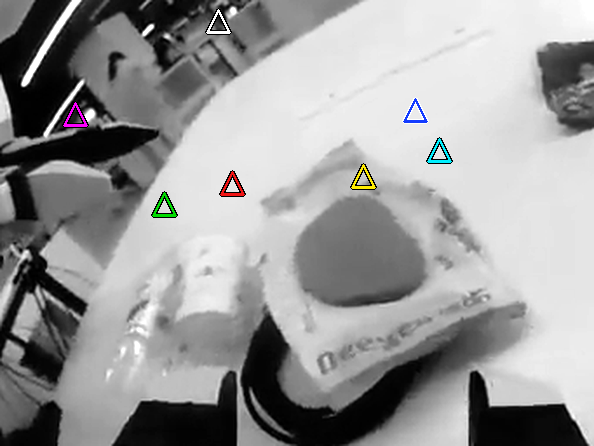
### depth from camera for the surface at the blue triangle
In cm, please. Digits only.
34.1

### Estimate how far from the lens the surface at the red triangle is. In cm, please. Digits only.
49.9

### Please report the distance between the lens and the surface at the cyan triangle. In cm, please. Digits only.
27.7

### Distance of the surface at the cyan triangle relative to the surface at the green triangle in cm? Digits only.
52.1

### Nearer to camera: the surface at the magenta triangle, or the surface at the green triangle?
surface at the green triangle

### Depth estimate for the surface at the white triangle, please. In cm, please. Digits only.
315.8

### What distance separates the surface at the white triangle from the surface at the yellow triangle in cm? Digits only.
354.0

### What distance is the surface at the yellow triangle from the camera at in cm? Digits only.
29.5

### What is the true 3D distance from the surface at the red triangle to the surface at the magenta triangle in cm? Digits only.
556.5

